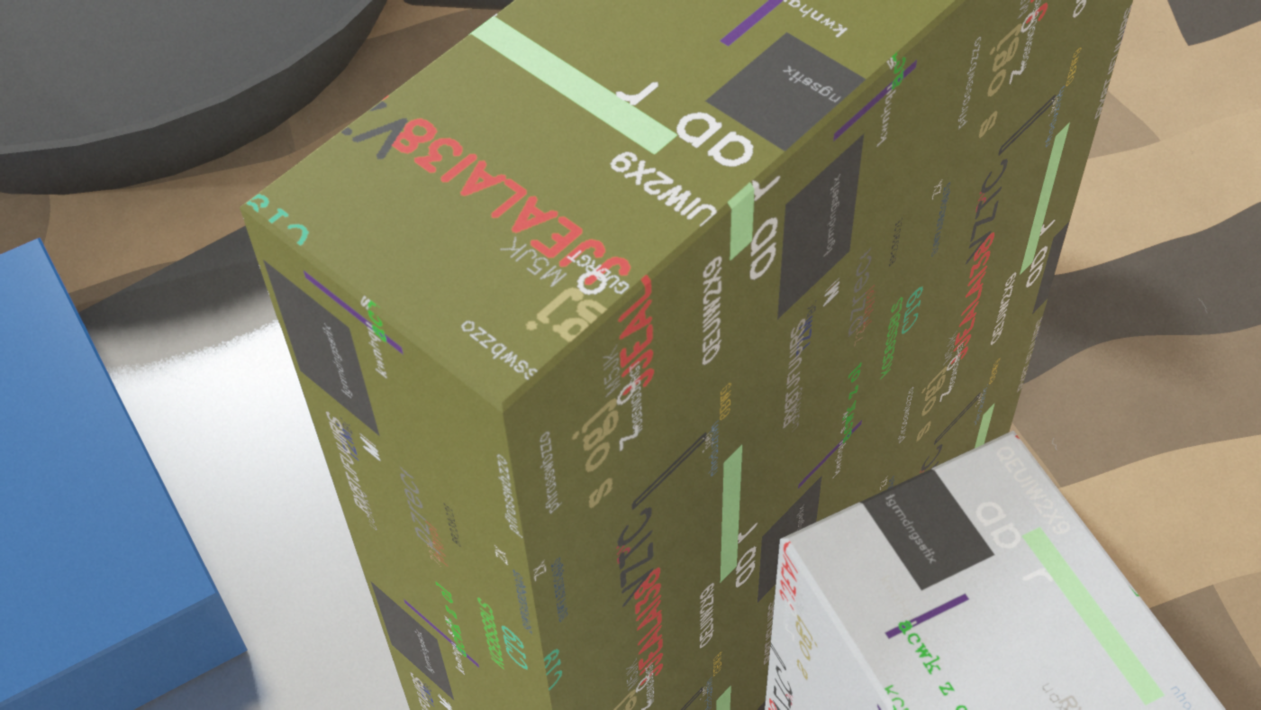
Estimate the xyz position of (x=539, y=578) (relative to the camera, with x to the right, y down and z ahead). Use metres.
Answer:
(-0.014, 0.035, 0.258)

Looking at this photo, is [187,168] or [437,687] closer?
[437,687]

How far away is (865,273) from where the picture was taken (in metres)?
0.294

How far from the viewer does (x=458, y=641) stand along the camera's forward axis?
0.311 meters

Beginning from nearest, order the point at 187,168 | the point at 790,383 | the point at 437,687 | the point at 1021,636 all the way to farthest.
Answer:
the point at 1021,636 < the point at 790,383 < the point at 437,687 < the point at 187,168

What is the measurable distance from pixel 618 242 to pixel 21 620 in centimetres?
22.8

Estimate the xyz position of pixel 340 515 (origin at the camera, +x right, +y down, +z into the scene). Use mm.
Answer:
(-77, 43, 444)

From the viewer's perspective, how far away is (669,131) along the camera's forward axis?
0.244m

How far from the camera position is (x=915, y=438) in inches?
14.97

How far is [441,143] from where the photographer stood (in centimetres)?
24.4

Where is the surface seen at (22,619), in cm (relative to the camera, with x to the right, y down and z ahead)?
(-14.3, 6.2, 39.4)

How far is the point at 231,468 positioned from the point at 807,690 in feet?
0.788

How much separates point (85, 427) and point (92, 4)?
0.629 ft

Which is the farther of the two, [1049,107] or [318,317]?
[1049,107]

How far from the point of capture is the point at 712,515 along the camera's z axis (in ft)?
0.996

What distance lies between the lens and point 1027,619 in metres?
0.228

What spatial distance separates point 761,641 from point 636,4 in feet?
0.555

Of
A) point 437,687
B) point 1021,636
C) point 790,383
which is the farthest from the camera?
point 437,687

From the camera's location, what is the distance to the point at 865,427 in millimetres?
345

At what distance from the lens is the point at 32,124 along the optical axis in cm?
52.4

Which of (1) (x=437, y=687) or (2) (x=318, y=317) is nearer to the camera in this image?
(2) (x=318, y=317)

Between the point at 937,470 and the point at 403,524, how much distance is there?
95 mm

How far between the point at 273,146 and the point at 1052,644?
0.356m
